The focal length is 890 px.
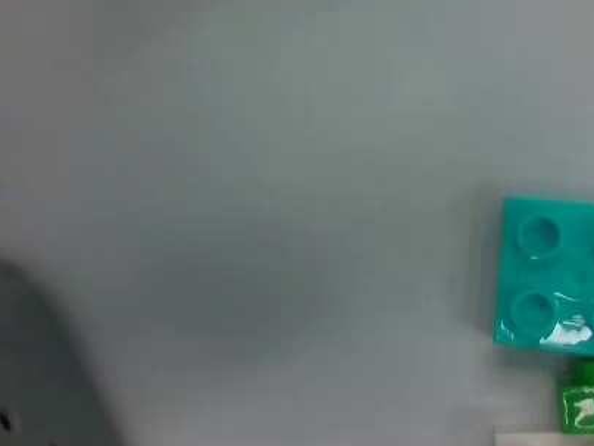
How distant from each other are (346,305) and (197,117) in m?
0.057

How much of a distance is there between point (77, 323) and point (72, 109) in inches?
2.06

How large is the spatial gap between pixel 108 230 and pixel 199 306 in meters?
0.030

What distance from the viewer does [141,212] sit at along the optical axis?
0.704ft

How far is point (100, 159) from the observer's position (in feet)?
0.712

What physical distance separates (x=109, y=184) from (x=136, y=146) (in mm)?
11

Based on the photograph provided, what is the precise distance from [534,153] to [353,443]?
75mm

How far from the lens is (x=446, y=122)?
0.199 m

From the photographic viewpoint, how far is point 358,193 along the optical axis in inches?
7.98

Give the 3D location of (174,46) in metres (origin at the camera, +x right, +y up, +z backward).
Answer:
(-0.030, 0.043, -0.213)

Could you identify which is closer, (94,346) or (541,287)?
(541,287)

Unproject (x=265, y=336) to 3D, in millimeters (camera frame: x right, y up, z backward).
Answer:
(-7, -26, -207)

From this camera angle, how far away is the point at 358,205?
20.3 cm

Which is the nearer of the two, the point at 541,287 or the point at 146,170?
the point at 541,287

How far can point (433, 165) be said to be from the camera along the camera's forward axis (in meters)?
0.199

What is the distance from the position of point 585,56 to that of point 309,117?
0.061 metres

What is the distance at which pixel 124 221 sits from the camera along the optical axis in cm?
21.5

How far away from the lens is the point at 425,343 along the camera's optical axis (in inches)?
7.83

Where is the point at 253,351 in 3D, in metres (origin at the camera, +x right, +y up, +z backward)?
(-0.010, -0.029, -0.208)

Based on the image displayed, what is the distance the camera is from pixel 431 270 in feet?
0.652
